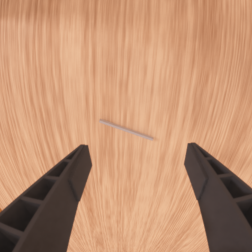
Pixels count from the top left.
- depth of the surface at (185,74): 0.135 m.
- the surface at (194,112) distance from viewpoint: 0.151 m.
- direct distance the surface at (194,112)–the surface at (34,30): 0.190 m.
- Distance (the surface at (47,152), the surface at (237,28)): 0.267 m.
